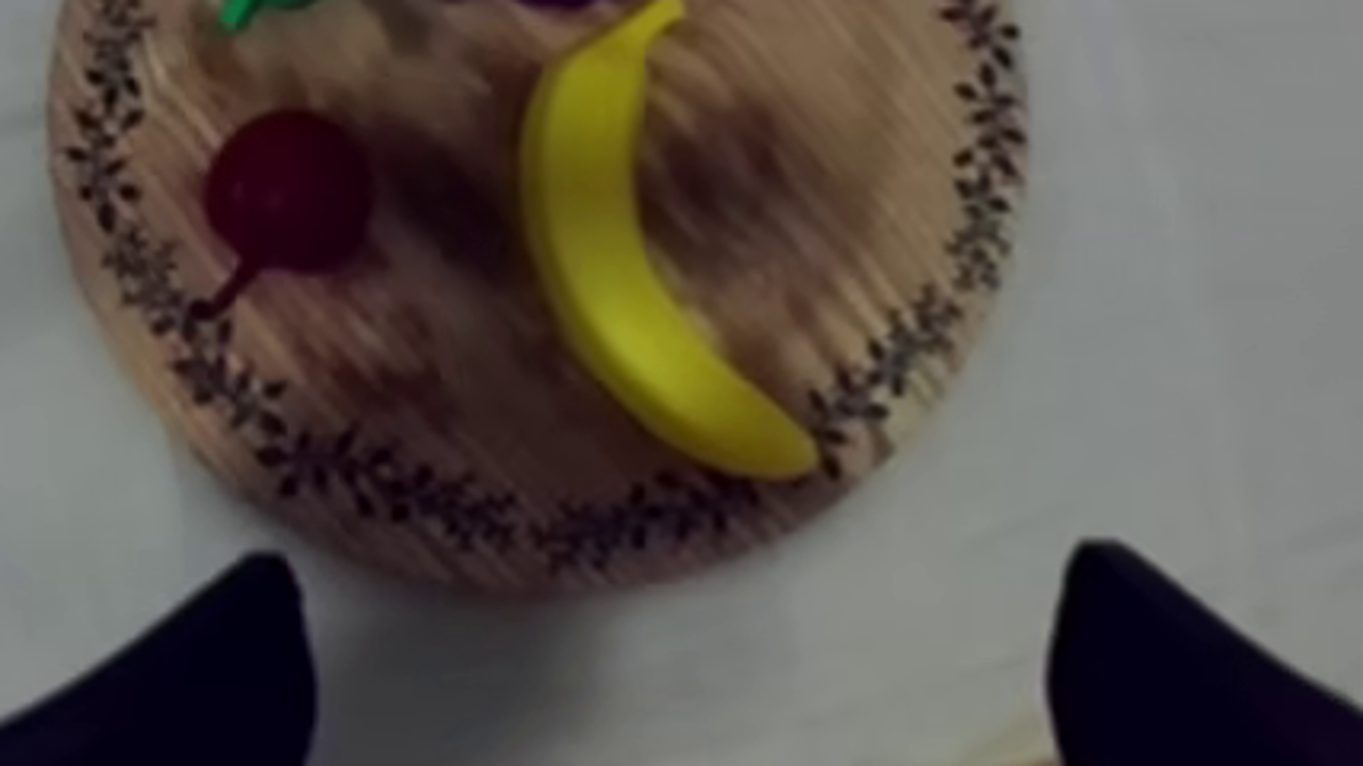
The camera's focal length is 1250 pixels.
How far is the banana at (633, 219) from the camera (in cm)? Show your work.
Real size ≈ 12.4 cm
Opposite edges: (582, 45), (706, 464)
Apparent size = √((706 - 582)² + (464 - 45)²) = 437 px
Depth = focal length × real size / apparent size = 1250 × 12.4 / 437 = 35.5 cm
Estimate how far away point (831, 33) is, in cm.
38.5
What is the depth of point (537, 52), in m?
0.366
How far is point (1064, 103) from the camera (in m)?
0.407
